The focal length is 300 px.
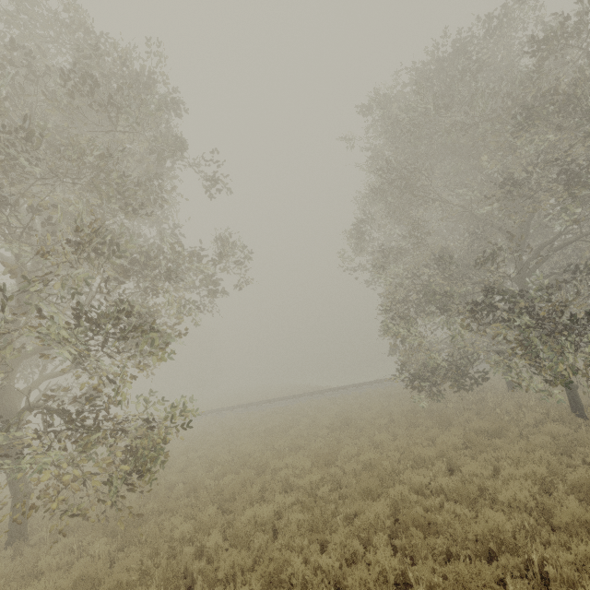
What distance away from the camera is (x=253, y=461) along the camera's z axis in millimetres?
11516

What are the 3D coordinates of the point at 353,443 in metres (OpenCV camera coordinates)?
(2.48, 6.31, 12.50)

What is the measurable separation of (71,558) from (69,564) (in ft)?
0.39

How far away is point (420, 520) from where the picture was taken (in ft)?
18.7

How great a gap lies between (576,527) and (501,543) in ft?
4.11

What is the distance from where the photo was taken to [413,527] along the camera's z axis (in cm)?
541

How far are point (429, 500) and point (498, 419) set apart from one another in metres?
6.92

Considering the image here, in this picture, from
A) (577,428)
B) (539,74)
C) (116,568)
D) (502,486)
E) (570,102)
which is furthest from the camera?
(577,428)

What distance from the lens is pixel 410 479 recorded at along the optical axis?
8.34 metres

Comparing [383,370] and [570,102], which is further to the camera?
[383,370]

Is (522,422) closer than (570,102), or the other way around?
(570,102)

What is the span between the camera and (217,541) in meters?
6.33

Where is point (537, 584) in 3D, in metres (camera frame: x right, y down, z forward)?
(3.68, 4.39, 4.47)

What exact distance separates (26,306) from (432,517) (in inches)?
460

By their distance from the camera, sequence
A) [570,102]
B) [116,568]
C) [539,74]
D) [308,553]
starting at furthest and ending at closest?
[539,74] > [570,102] > [116,568] > [308,553]

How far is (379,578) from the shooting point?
15.4 ft

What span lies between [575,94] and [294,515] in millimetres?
11920

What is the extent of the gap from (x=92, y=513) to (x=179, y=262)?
7.97m

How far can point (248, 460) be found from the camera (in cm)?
1187

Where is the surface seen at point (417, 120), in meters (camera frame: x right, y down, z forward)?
(5.00, -7.16, 12.09)

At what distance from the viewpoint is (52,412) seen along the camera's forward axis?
6.79 metres

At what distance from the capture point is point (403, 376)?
515 inches

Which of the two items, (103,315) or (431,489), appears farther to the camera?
(431,489)
